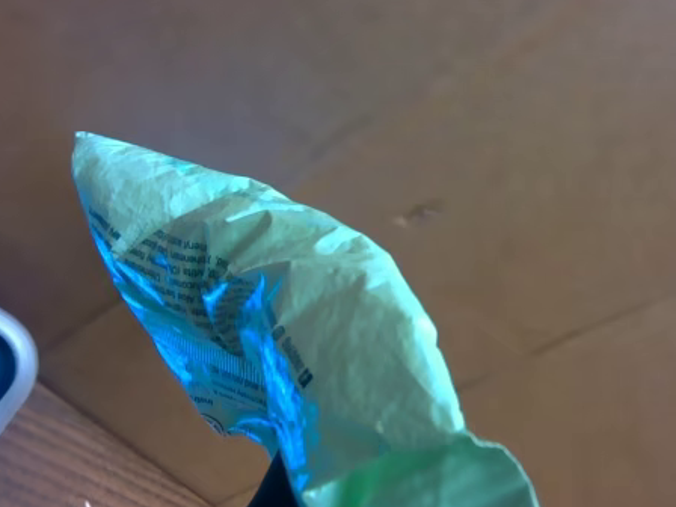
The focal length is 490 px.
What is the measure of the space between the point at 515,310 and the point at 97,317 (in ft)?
0.712

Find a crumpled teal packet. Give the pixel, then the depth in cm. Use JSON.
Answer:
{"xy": [273, 334], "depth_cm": 8.0}

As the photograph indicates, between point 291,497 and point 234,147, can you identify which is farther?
point 234,147

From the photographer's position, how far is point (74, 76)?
206 mm

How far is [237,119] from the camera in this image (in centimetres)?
20.5

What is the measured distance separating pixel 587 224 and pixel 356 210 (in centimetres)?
10.1

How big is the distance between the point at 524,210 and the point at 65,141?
0.662 ft

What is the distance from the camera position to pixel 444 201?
209 mm

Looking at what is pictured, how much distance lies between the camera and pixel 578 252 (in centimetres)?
21.2

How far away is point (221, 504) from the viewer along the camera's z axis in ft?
1.050

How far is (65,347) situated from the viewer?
28.4cm

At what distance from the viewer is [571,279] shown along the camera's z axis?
21.9 centimetres

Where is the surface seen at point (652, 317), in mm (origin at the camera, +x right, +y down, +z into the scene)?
(151, 31, 224)

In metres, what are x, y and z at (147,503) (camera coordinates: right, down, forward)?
(-0.108, 0.142, 0.285)

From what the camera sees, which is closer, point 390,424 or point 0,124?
point 390,424

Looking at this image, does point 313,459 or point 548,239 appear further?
point 548,239

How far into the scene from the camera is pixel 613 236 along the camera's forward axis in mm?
206

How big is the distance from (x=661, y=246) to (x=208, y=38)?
20.8cm
